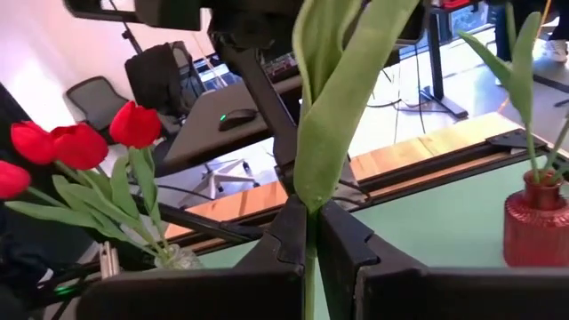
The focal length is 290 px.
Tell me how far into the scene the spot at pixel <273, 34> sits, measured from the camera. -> 15.8 cm
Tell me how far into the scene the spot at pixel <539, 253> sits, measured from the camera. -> 30.2 cm
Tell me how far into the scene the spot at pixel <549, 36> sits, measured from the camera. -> 240.4 cm
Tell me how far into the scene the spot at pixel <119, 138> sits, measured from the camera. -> 27.3 cm
